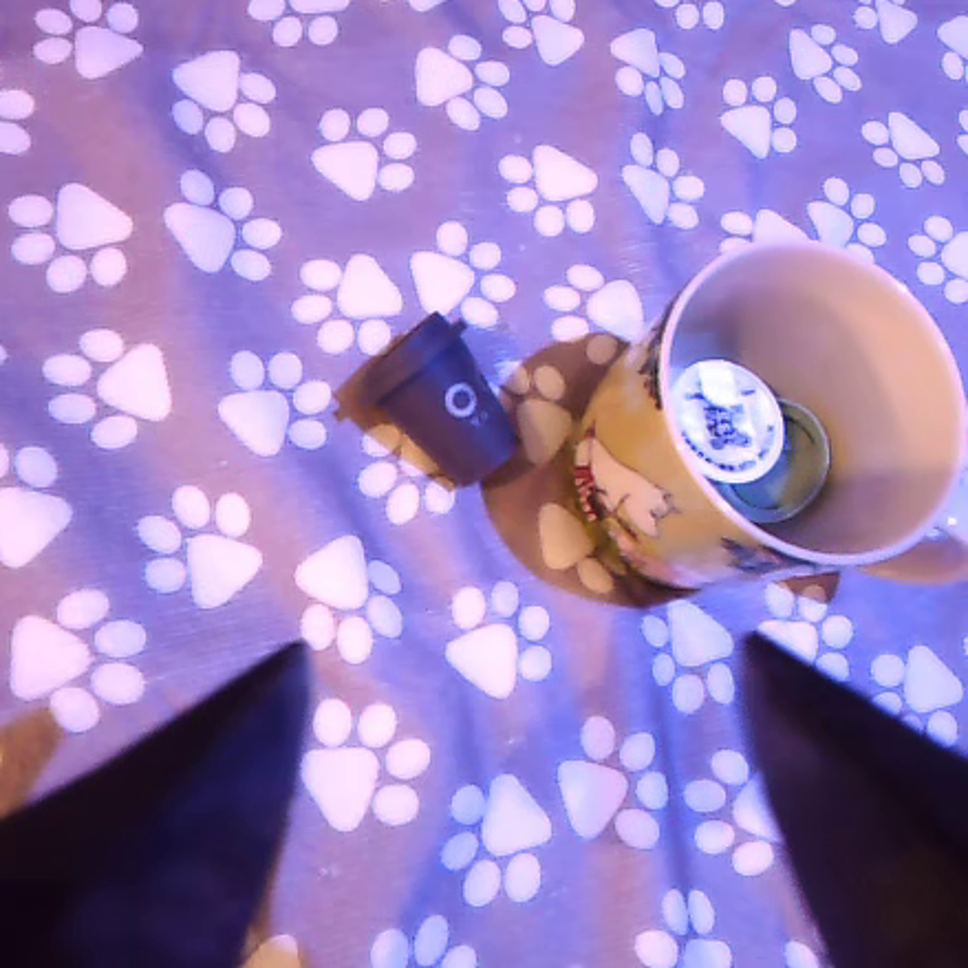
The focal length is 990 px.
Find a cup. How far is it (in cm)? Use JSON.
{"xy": [814, 318], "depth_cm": 27.1}
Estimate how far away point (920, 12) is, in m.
0.397
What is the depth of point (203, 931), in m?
0.095
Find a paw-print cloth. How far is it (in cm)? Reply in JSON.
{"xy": [124, 175], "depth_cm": 28.4}
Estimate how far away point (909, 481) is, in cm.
25.1
